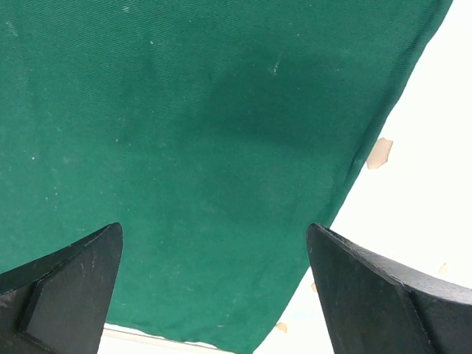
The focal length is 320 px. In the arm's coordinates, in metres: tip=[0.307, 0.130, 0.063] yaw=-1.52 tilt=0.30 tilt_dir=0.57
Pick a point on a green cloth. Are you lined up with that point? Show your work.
Green cloth: pixel (211, 121)
Spot straight below the gripper: (227, 173)
Gap right in the image ≈ -0.009 m
Gap up in the image ≈ 0.033 m
Image right, in the arm's axes = (cos(yaw), sin(yaw)) = (cos(-1.52), sin(-1.52)) = (0.051, -0.999)
Image up, in the arm's axes = (-sin(yaw), cos(yaw)) = (0.999, 0.051)
Move = gap right · image right + gap up · image up = -0.009 · (0.051, -0.999) + 0.033 · (0.999, 0.051) = (0.033, 0.011) m
Target = tip + move = (0.307, 0.130) + (0.033, 0.011) = (0.340, 0.141) m
Length of the move = √(0.033² + 0.011²) = 0.035 m
Lined up (within 0.02 m)? 0.035 ≥ 0.02, so no
